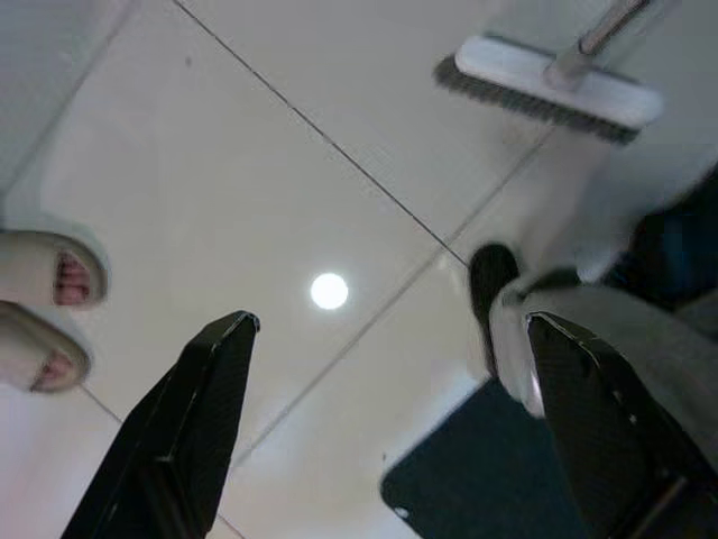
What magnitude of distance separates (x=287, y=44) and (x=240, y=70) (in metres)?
0.073

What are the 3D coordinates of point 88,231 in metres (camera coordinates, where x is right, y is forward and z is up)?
(-0.399, 0.661, 0.051)

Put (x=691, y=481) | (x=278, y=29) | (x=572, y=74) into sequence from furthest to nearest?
(x=278, y=29) → (x=572, y=74) → (x=691, y=481)

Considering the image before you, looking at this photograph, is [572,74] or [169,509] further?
[572,74]

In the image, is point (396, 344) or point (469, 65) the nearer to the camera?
point (469, 65)

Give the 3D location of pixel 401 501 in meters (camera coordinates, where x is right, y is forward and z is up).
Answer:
(0.056, 0.679, -0.348)

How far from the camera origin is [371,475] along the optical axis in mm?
678

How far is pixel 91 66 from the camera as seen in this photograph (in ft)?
2.101

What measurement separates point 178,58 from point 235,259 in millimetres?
285

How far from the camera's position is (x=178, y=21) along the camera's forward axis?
24.46 inches

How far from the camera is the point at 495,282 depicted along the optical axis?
595 millimetres

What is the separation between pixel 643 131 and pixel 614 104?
0.107 meters

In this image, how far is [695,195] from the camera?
1.891 ft

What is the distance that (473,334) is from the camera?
64.0 cm

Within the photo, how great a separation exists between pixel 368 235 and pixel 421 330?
15.3cm

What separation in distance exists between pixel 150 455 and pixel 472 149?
0.593 m

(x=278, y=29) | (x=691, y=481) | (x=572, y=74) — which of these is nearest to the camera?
(x=691, y=481)

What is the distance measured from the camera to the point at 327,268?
64.5 cm

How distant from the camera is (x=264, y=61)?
0.614 meters

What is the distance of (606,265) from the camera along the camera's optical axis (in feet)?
1.982

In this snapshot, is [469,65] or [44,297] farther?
[44,297]

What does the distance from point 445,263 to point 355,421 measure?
10.47 inches

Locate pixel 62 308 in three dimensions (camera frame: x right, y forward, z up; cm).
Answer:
(-44.4, 67.2, -6.0)
